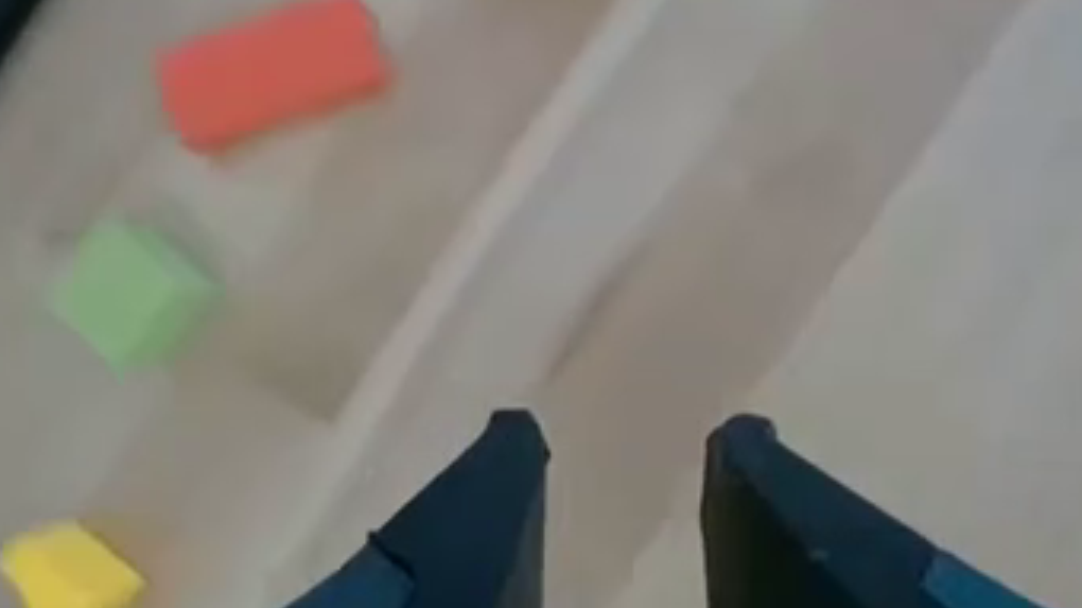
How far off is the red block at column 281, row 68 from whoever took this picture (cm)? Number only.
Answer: 29.5
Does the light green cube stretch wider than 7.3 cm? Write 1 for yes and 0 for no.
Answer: 0
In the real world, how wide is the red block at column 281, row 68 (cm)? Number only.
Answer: 3.2
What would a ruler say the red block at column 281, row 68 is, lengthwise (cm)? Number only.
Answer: 6.5
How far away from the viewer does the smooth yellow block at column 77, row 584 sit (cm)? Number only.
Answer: 28.9
